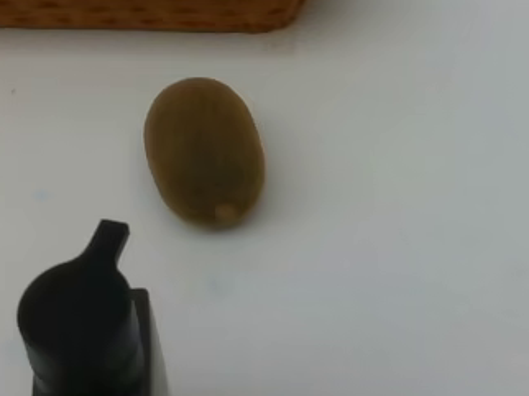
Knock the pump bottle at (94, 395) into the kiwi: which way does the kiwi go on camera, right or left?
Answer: Right.
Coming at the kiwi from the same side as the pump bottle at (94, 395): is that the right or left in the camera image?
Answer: Left.
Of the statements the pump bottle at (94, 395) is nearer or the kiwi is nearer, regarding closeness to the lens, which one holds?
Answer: The pump bottle is nearer.
